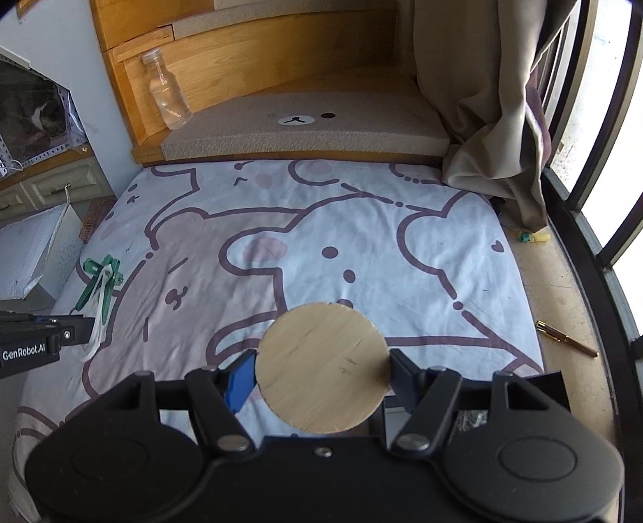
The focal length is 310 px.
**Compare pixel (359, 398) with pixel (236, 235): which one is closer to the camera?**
pixel (359, 398)

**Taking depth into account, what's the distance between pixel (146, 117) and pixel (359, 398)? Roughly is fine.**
660 mm

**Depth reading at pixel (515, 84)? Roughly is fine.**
319 mm

